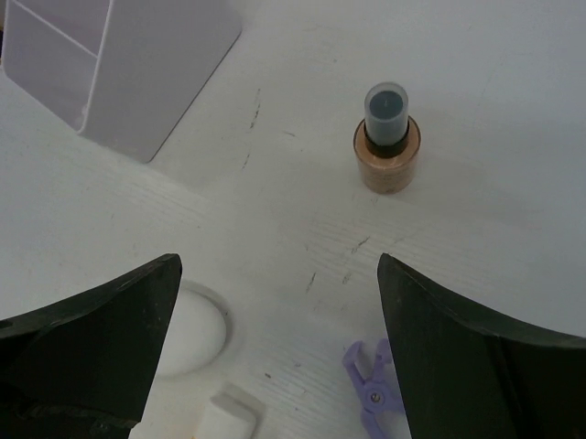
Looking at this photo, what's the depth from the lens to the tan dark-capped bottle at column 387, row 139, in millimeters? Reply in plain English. From the viewpoint of this photo, the tan dark-capped bottle at column 387, row 139 is 178 mm away.
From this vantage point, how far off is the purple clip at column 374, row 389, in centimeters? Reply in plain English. The depth of the purple clip at column 374, row 389 is 21.1 cm.
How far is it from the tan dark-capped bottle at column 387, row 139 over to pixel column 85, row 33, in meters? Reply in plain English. The 3D distance between the tan dark-capped bottle at column 387, row 139 and pixel column 85, row 33 comes to 0.240 m.
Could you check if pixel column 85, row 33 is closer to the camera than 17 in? Yes.
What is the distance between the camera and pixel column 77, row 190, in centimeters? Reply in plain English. From where the picture was taken, pixel column 77, row 190 is about 31.2 cm away.
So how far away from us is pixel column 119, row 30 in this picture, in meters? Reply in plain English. Pixel column 119, row 30 is at a depth of 0.208 m.
